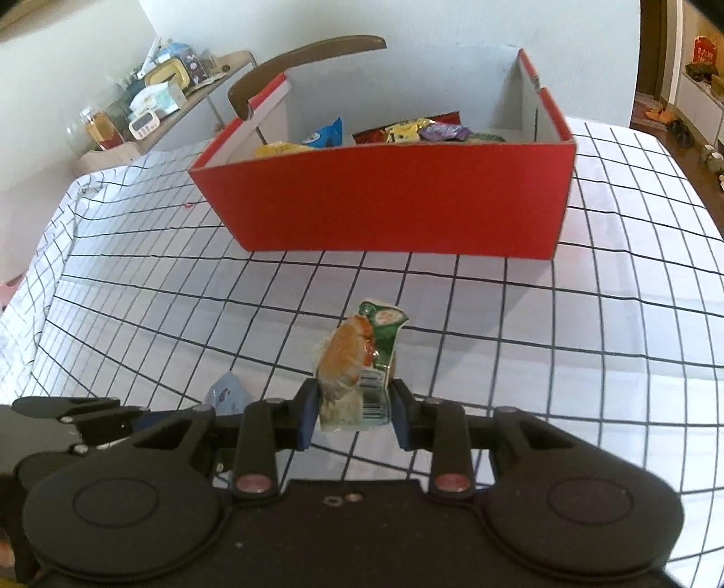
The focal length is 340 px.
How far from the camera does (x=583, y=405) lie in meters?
0.171

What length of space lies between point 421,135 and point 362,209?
90 millimetres

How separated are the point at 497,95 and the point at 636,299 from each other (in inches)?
10.27

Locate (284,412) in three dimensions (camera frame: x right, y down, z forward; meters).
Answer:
(-0.021, 0.031, 0.097)

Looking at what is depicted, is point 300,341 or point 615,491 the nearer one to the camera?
point 615,491

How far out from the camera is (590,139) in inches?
11.57

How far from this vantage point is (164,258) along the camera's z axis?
14.55 inches

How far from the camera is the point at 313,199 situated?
235 mm

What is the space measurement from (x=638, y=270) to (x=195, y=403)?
0.381 m

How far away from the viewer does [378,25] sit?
755 millimetres

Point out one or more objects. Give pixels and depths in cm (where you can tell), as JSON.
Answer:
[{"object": "large red cardboard box", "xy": [397, 199], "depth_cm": 21.6}, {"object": "small clear-and-green wrapped pastry", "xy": [359, 362]}]

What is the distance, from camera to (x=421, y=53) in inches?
11.13

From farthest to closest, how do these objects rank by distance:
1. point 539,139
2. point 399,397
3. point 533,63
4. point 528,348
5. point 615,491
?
point 533,63 → point 539,139 → point 528,348 → point 399,397 → point 615,491

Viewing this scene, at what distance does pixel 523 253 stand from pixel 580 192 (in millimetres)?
114

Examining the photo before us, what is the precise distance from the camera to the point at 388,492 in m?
0.055

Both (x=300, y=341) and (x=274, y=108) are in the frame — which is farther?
(x=274, y=108)

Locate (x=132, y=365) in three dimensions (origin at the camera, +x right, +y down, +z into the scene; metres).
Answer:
(-0.229, 0.059, 0.289)

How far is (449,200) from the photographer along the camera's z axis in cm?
20.5
